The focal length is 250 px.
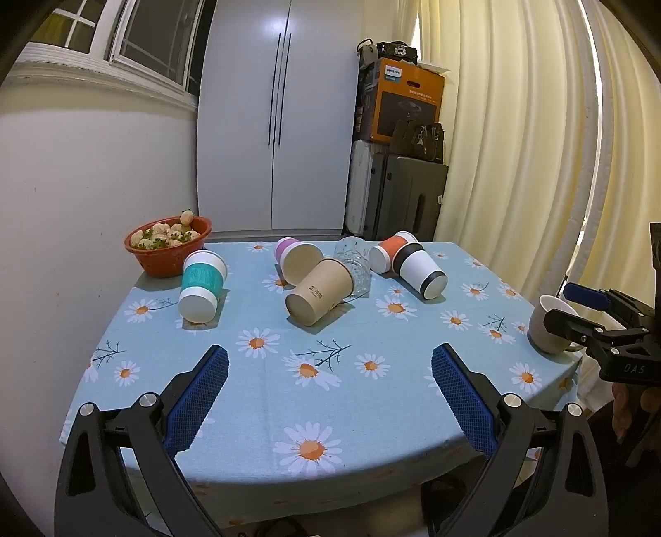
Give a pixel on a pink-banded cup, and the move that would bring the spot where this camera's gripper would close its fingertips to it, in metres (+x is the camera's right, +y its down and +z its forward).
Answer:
[298, 261], offset (-0.053, -0.058, 0.282)

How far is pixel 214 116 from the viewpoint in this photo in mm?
1232

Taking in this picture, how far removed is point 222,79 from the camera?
1116mm

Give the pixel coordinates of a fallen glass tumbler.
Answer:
(355,264)

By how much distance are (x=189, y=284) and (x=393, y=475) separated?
1.107 ft

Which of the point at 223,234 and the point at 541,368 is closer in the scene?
the point at 541,368

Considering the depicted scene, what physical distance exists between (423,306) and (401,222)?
98.9 centimetres

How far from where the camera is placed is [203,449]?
0.565 feet

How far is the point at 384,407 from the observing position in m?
0.239

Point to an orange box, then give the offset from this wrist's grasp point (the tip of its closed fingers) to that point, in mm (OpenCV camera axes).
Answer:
[407, 101], offset (439, -1041, 1046)

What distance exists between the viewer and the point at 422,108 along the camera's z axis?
1206mm

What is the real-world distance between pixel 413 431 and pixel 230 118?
1.702m

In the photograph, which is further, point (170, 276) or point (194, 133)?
point (194, 133)

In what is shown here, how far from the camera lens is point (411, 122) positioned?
3.687 ft

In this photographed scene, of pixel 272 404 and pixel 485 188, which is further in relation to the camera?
pixel 485 188

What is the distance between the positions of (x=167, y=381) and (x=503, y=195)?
127.5 cm

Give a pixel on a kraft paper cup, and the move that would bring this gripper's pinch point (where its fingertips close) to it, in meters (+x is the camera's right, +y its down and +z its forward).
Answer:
(320, 291), offset (-0.014, -0.014, 0.204)

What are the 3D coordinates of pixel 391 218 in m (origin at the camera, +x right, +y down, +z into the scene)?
(0.317, -0.306, 1.304)

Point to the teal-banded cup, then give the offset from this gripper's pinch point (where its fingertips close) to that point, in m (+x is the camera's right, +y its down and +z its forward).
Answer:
(203, 287), offset (-0.170, -0.019, 0.178)

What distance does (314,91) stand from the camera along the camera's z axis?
1.296 meters

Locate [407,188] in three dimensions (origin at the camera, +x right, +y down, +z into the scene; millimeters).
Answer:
(389, -449, 1222)

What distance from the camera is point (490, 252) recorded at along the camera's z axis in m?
1.042
